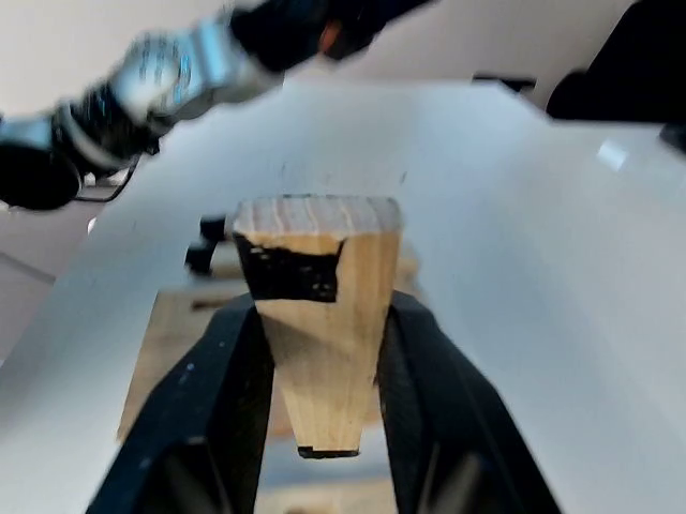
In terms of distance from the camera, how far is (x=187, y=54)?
9.53 inches

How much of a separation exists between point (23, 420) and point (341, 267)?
0.300 m

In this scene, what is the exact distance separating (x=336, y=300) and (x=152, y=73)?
27.2 centimetres

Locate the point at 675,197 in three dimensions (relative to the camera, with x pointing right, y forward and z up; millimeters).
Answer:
(512, 481, 117)

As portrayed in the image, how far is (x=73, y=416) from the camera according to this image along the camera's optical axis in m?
0.235

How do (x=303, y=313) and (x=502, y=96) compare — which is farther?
(x=502, y=96)

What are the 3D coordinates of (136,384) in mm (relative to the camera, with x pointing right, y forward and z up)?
(-151, 250, -84)

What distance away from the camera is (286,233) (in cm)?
6.1

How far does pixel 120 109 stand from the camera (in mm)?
254

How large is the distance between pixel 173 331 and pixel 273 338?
0.794 ft

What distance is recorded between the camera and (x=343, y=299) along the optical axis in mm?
70

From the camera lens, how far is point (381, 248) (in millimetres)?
63

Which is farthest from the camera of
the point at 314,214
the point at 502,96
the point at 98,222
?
the point at 502,96

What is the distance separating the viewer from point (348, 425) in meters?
0.109

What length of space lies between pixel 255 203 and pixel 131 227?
0.395m

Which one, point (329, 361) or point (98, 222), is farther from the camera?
point (98, 222)

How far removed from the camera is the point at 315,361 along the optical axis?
84mm

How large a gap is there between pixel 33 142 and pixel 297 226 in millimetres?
309

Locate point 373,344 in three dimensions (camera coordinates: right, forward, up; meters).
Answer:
(0.010, 0.079, -0.017)

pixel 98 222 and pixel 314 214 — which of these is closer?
pixel 314 214

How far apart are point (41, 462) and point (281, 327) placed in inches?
10.01

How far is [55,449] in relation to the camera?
218mm

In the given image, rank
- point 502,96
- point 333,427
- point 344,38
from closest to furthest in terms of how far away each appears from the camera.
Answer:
point 333,427 < point 344,38 < point 502,96
